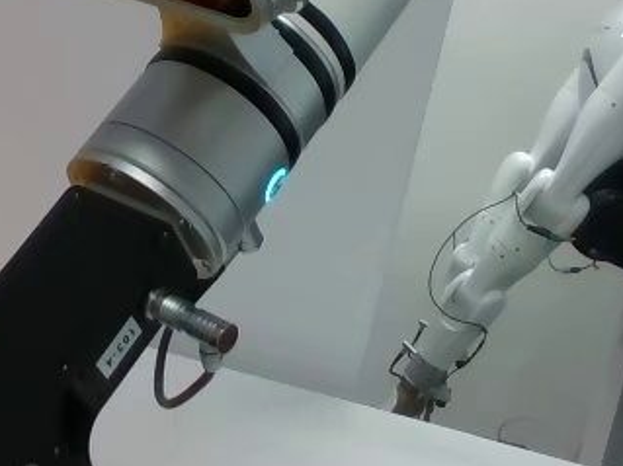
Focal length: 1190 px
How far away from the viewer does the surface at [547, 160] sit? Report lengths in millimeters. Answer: 2195 mm
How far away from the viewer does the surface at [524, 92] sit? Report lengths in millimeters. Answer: 2581 mm
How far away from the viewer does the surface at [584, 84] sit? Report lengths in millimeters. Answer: 2176 mm
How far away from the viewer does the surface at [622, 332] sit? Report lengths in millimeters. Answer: 2181 mm
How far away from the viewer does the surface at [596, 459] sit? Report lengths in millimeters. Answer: 2165 mm
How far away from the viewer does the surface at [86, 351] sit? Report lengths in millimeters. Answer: 324 mm
